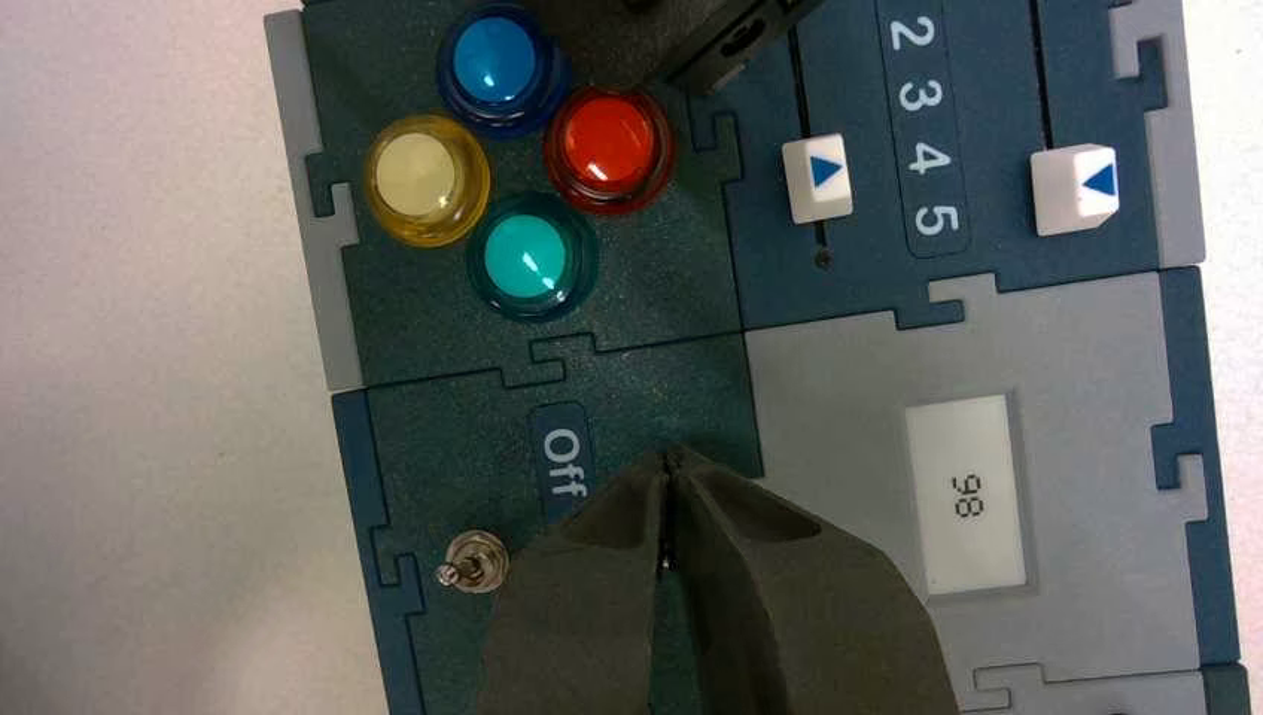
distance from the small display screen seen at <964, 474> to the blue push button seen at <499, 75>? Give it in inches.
5.9

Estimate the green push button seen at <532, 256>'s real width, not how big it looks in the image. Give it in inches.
1.2

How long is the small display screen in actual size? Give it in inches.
1.9

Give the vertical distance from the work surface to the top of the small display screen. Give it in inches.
3.4

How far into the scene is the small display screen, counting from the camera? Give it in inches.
6.2

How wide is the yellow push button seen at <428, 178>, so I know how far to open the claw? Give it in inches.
1.2

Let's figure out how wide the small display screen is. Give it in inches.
1.0

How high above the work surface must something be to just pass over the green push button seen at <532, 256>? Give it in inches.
3.7

